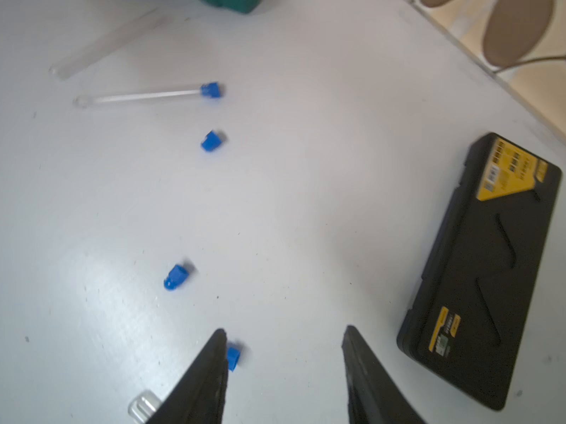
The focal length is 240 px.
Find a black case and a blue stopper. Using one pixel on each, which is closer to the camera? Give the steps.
Black case: at (479, 275), depth ≈ 23.7 cm
Blue stopper: at (211, 89), depth ≈ 29.1 cm
Depths: 23.7 < 29.1
Answer: black case
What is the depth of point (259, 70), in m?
0.312
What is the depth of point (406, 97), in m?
0.323
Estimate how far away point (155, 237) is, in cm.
24.6
